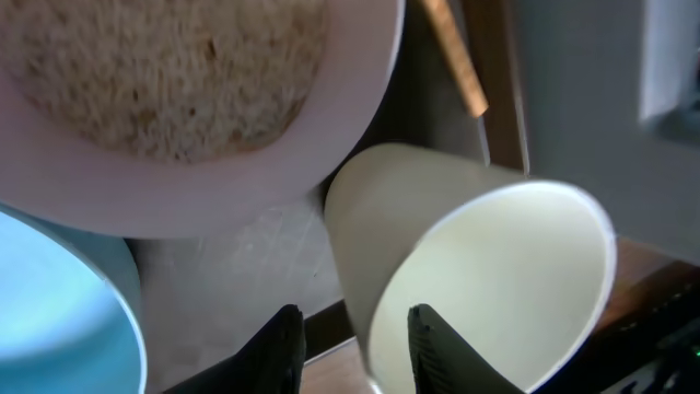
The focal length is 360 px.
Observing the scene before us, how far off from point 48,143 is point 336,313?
0.136 m

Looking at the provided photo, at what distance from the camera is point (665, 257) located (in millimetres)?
263

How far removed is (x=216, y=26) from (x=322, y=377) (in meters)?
0.176

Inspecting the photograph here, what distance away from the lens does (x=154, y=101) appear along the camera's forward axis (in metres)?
0.120

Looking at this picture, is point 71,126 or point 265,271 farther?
point 265,271

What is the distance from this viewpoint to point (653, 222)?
0.442 feet

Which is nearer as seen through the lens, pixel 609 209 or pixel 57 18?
pixel 57 18

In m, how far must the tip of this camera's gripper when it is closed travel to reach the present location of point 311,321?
0.090

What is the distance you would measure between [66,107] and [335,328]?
0.479 ft

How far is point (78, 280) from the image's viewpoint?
135 mm

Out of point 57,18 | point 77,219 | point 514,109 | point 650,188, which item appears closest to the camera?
point 77,219

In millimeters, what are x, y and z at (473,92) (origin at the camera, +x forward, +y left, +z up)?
(154, -52, 46)

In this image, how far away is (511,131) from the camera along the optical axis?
16.3 cm

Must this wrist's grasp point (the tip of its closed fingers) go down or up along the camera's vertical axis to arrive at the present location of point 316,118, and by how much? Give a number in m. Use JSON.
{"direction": "up", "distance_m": 0.062}

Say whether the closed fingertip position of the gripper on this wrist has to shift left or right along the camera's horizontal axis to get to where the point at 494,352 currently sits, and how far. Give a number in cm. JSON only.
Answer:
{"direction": "right", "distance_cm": 4.9}

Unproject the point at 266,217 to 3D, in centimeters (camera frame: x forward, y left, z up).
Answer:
(15.2, 3.7, -0.8)

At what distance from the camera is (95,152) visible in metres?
0.115

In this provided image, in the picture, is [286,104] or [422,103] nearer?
[286,104]

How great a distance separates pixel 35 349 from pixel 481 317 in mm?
172

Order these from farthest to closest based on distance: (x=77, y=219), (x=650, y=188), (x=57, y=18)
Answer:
(x=650, y=188)
(x=57, y=18)
(x=77, y=219)

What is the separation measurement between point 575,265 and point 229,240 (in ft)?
0.416

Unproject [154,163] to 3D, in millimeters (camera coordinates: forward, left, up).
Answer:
(125, 70, 12)

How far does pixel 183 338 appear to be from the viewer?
161mm

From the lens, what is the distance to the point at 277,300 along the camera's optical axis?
16.8cm

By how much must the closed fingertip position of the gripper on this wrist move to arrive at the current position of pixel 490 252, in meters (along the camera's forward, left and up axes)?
(0.030, -0.050, 0.015)

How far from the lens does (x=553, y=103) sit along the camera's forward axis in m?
0.149

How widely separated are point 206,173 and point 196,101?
2.5 centimetres
